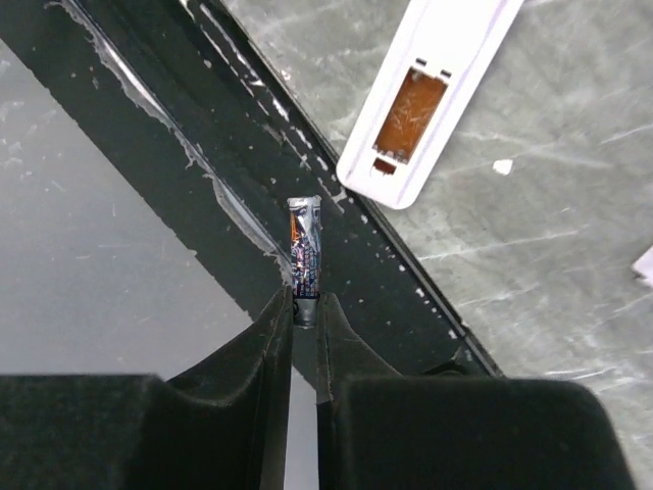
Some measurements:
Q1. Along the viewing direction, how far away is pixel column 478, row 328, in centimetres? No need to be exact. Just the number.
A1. 29

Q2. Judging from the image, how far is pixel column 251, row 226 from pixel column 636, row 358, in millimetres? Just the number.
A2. 261

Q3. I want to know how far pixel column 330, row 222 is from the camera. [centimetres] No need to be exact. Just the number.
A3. 28

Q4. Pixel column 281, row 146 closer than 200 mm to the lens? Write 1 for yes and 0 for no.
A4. 0

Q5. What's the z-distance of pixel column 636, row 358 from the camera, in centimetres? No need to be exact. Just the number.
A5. 28

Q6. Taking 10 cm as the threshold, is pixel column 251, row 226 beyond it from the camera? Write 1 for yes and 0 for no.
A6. 1

